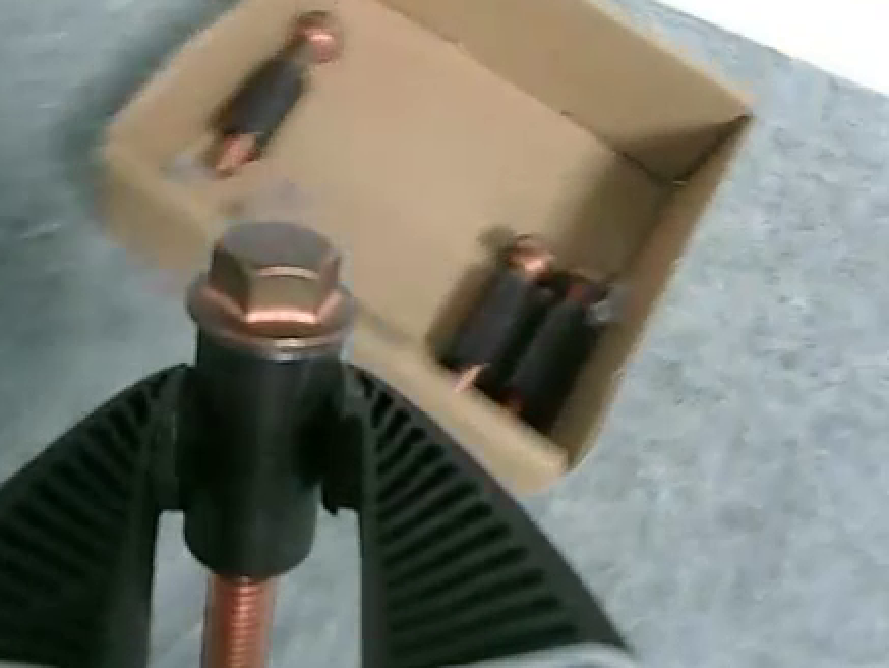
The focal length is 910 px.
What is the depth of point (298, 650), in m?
0.241
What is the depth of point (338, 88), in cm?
33.4
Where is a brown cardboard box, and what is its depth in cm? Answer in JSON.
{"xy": [489, 104], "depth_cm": 34.3}
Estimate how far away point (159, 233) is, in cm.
26.5
